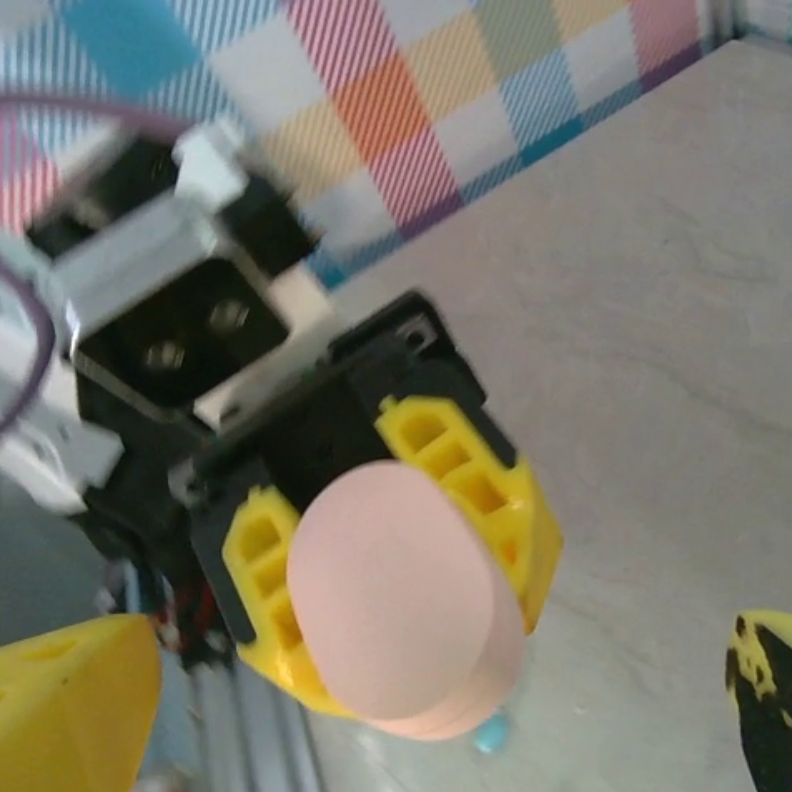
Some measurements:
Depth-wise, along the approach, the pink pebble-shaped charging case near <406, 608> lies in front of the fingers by 1.1 in.
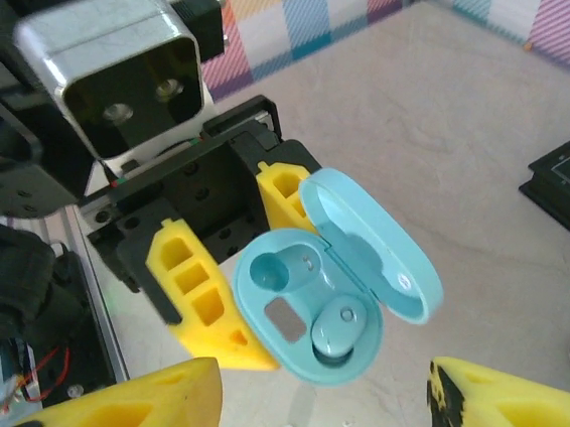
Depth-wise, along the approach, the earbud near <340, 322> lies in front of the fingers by 1.4 in.
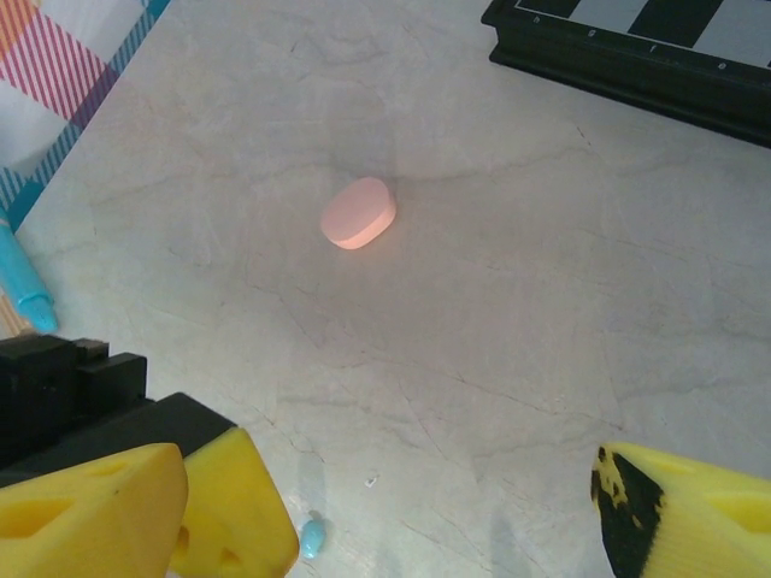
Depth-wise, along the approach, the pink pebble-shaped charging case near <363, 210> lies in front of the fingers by 10.8 in.
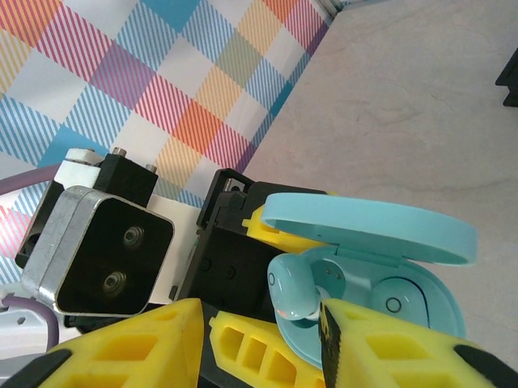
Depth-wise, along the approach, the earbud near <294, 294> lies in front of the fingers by 0.4 in.
